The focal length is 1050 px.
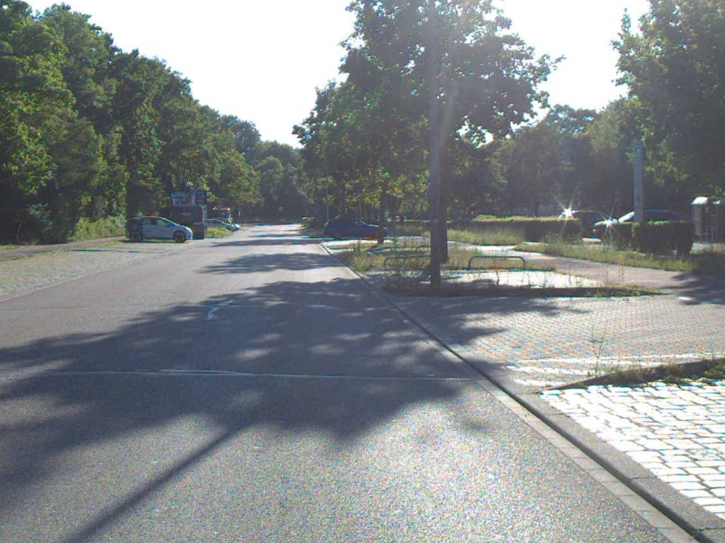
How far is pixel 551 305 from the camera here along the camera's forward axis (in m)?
17.3

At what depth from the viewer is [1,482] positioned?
592 cm

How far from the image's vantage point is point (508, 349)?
12337 millimetres

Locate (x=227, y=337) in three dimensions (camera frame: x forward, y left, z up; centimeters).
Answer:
(1328, 172, -80)

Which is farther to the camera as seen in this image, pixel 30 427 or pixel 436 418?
pixel 436 418

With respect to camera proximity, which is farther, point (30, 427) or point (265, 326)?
point (265, 326)

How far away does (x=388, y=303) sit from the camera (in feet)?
61.9

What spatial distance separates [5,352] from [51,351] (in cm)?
56

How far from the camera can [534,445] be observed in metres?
7.39

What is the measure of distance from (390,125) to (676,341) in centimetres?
1932

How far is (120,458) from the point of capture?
6.61 m

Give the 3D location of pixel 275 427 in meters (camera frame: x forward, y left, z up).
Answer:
(7.73, 0.64, -1.09)

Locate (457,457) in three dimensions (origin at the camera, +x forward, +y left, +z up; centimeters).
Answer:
(686, -60, -114)

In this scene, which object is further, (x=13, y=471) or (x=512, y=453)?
(x=512, y=453)

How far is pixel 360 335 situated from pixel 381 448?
666cm

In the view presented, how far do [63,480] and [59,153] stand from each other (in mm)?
51848

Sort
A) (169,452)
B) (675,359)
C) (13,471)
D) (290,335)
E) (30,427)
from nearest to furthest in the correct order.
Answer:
(13,471) < (169,452) < (30,427) < (675,359) < (290,335)

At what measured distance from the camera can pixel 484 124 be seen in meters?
30.6

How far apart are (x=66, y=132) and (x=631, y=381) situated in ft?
155

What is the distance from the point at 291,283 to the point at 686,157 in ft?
66.0

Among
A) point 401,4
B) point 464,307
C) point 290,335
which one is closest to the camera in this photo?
point 290,335

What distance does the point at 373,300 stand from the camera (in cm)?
1952

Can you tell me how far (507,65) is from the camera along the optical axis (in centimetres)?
3257
